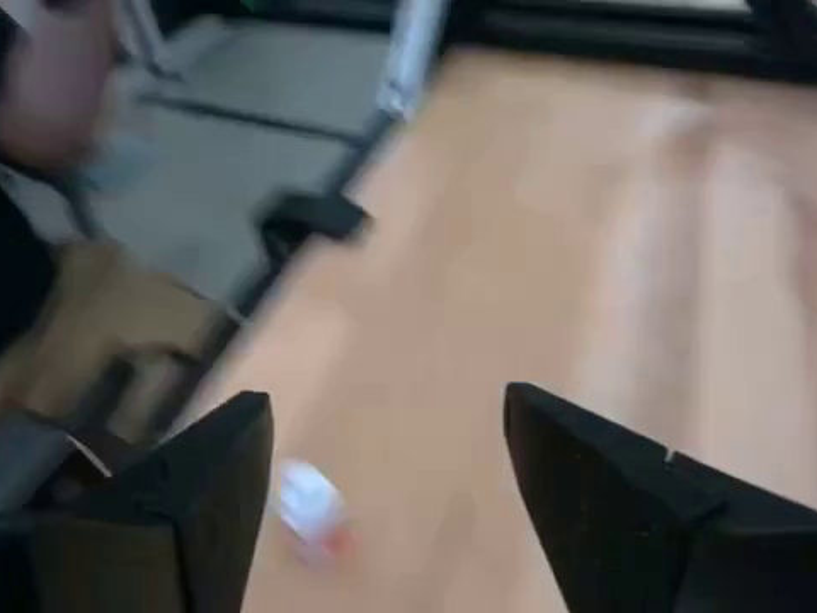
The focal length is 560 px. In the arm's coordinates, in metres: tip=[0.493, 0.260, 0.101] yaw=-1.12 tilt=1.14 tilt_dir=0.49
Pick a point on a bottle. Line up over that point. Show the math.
Bottle: at (308, 509)
Spot straight below the gripper: (398, 581)
Gap right in the picture ~ -0.025 m
Gap up in the picture ~ 0.008 m
Picture right, in the arm's axes = (cos(yaw), sin(yaw)) = (cos(-1.12), sin(-1.12)) = (0.436, -0.900)
Picture up, in the arm's axes = (-sin(yaw), cos(yaw)) = (0.900, 0.436)
Move = gap right * picture right + gap up * picture up = -0.025 * (0.436, -0.900) + 0.008 * (0.900, 0.436) = (-0.004, 0.026) m
New position = tip + move = (0.493, 0.260) + (-0.004, 0.026) = (0.489, 0.286) m
Length of the move = sqrt((-0.004)**2 + 0.026**2) = 0.026 m
Lined up before the move (within 0.02 m)? 0.026 >= 0.02, so no
